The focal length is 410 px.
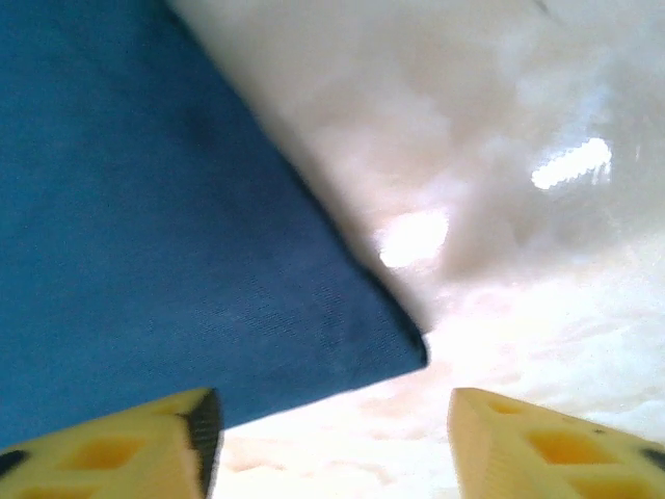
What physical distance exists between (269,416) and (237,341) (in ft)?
0.14

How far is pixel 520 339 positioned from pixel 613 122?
2.49 inches

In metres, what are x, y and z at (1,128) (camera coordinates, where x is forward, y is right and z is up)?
(0.111, -0.091, 0.035)

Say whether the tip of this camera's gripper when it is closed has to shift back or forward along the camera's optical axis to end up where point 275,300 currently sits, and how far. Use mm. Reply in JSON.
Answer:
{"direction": "forward", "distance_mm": 32}

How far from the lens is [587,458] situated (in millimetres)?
68

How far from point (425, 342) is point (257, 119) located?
81mm

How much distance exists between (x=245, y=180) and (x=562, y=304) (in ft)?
0.30

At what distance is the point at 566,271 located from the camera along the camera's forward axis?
0.11 metres

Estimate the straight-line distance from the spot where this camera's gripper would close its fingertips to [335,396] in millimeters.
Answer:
56

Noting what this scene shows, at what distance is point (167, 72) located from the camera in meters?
0.10

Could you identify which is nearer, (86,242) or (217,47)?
(217,47)

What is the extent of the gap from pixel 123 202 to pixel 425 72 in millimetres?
88

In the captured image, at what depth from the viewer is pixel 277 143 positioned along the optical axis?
0.334 feet

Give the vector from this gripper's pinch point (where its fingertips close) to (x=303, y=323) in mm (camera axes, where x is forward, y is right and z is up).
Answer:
(34, -10, 14)

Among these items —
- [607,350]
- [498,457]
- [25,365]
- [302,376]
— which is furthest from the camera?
[25,365]

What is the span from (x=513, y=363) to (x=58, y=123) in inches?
5.76

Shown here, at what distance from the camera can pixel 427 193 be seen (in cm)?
10.2

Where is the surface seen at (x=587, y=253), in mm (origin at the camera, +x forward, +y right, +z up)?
(102, 64, 0)

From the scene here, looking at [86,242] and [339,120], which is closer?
[339,120]

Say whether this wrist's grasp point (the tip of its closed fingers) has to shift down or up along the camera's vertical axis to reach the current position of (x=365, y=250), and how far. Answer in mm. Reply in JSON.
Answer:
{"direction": "up", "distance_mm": 36}

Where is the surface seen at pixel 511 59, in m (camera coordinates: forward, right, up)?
(0.084, 0.037, 0.040)

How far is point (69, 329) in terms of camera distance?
14.9 cm

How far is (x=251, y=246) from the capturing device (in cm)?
11.6

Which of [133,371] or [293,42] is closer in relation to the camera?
[293,42]

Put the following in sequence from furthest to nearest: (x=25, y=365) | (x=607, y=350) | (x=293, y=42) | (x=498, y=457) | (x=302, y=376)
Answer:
(x=25, y=365) > (x=302, y=376) > (x=607, y=350) > (x=293, y=42) > (x=498, y=457)

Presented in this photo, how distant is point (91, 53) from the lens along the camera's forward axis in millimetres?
96

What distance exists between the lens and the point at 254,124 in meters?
0.10
